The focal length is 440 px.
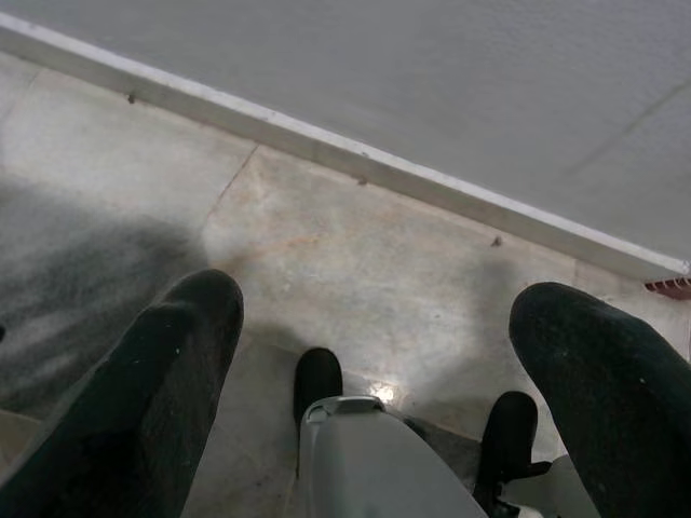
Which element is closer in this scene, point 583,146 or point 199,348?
point 199,348

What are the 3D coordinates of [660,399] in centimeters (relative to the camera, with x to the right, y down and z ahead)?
(4.3, 2.0, 6.1)

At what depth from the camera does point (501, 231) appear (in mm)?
701

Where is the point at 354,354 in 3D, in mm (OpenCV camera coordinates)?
(5, 144, 648)

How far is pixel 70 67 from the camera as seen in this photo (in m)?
0.644

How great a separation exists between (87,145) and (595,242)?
30.10 inches

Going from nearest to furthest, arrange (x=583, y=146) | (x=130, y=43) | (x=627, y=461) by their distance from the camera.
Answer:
(x=627, y=461) < (x=583, y=146) < (x=130, y=43)

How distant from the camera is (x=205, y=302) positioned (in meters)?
0.084

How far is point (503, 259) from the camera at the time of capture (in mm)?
694

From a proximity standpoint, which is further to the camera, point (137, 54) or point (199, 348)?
point (137, 54)

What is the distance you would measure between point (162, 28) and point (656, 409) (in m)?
0.587

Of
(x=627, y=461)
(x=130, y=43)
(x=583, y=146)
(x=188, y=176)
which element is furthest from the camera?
(x=188, y=176)

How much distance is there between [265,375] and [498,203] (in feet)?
1.351

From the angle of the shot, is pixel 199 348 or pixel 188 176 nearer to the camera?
pixel 199 348

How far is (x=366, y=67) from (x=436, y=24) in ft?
0.323

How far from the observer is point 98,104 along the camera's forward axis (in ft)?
2.206

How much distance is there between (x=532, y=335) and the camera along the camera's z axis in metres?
0.094

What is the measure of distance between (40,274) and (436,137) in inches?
22.80

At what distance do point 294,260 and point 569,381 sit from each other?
59.5 cm

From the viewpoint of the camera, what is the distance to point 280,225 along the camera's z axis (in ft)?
2.197

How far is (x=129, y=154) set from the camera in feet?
2.184

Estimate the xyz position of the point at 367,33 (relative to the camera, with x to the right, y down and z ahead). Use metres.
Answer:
(0.015, -0.207, 0.413)

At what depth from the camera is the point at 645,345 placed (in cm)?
6.9
